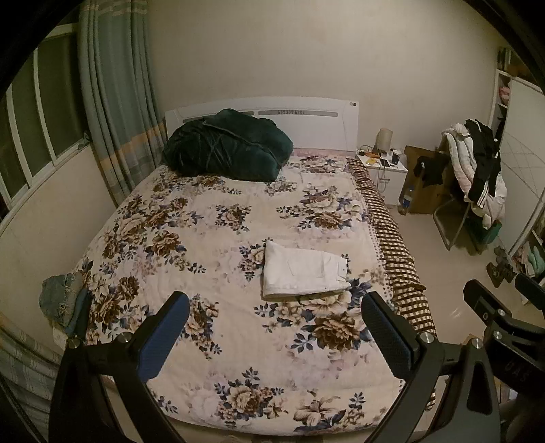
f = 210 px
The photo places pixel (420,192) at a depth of 1.63 meters.
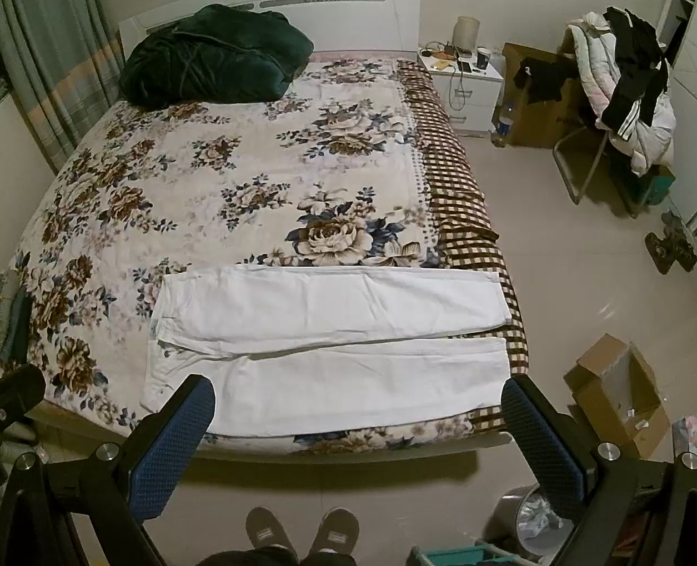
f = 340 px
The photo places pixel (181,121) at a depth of 1.16 meters.
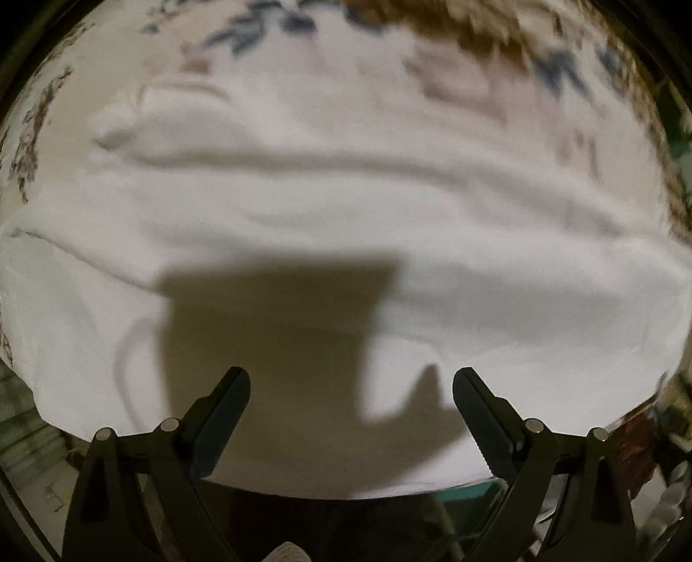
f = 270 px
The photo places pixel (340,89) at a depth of 0.15 meters.
